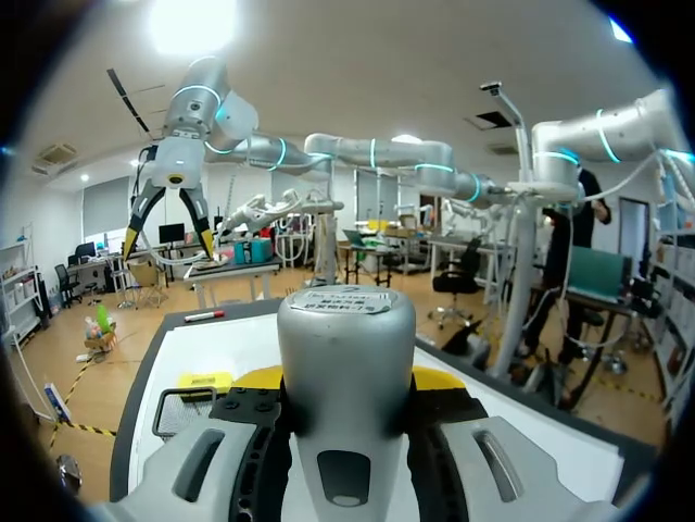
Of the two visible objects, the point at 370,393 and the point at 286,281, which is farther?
the point at 286,281

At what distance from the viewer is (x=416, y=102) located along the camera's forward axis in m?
2.332

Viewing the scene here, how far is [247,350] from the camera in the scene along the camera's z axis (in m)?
0.466

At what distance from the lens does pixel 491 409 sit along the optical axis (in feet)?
0.895

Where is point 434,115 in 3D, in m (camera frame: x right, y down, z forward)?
(1.177, -2.211, 2.629)

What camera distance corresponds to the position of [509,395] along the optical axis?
0.292m

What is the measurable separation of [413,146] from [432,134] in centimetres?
348.9

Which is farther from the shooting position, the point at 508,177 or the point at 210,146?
the point at 508,177

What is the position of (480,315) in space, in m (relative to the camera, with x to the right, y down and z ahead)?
(1.501, 0.550, 2.383)

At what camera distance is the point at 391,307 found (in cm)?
7.5

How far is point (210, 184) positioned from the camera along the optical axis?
4083mm

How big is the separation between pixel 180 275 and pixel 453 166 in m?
5.346

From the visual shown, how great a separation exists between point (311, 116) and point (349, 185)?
2.320 metres

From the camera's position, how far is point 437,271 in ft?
13.182

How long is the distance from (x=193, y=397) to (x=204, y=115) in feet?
1.523

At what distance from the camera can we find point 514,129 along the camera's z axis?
7.910 ft

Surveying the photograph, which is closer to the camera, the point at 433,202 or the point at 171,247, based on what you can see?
the point at 171,247

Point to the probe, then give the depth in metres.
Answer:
(348, 360), 0.066 metres
